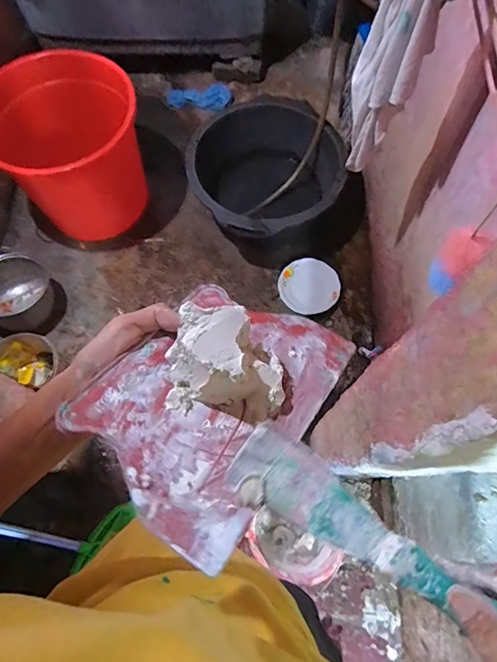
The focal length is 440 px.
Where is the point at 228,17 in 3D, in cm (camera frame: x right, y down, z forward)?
(-8.0, -124.0, 174.7)

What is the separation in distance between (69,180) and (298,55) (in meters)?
1.215

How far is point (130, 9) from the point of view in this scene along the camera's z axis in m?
1.749

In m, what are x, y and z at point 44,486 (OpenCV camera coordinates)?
(-0.570, 0.434, 1.235)

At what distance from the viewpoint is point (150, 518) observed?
0.837 ft

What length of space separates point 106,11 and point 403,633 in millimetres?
2343

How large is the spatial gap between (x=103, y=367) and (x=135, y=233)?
2.091 metres

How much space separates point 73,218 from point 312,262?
933 mm

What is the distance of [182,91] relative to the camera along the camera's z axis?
6.565ft

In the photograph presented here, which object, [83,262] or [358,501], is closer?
[358,501]

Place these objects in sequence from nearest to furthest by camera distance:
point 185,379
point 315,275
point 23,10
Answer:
1. point 185,379
2. point 315,275
3. point 23,10

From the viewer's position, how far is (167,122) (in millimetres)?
2076

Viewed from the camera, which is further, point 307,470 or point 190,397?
point 190,397

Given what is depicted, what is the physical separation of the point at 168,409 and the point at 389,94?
0.754 metres

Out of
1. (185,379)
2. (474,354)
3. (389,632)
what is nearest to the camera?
(185,379)

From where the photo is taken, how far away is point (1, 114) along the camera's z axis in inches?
56.74

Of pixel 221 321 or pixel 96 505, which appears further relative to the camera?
pixel 96 505

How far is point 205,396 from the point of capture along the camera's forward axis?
0.308 metres

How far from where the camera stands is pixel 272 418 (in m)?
0.315

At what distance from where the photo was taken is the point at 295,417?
0.319 metres

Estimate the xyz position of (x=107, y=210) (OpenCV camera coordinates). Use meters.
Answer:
(-0.550, -0.472, 1.732)

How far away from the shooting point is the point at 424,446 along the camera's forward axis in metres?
0.453

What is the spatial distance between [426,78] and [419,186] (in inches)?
9.78
